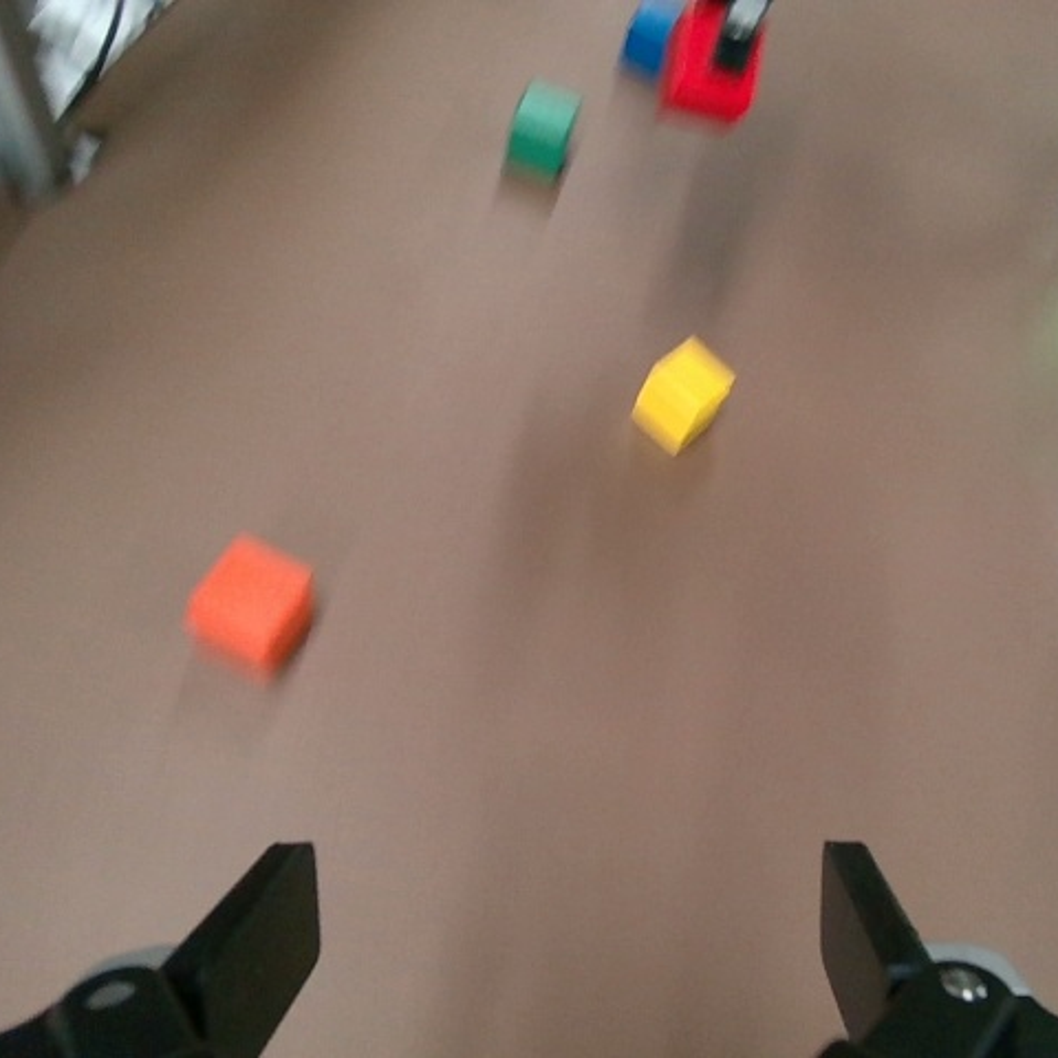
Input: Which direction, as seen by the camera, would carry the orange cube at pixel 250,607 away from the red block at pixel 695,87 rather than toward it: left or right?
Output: Left
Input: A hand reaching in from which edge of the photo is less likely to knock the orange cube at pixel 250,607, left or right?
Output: Right
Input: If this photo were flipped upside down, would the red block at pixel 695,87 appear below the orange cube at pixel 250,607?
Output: Yes
